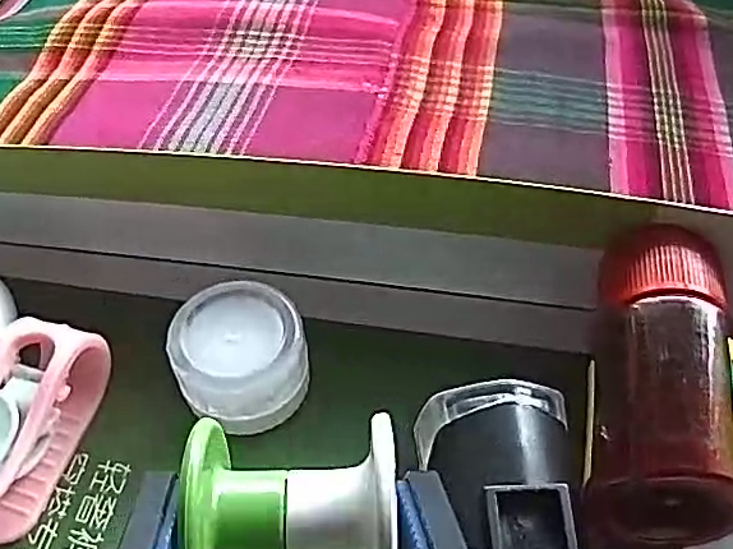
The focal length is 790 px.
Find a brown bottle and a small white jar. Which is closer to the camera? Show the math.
Brown bottle: at (672, 414), depth ≈ 11.7 cm
Small white jar: at (238, 356), depth ≈ 15.1 cm
Comparison: 11.7 < 15.1
Closer: brown bottle
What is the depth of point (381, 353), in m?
0.169
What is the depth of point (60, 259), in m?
0.195
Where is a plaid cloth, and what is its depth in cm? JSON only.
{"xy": [416, 18], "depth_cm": 25.7}
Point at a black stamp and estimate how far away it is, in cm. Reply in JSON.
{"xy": [512, 471], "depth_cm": 12.4}
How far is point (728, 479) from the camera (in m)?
0.108
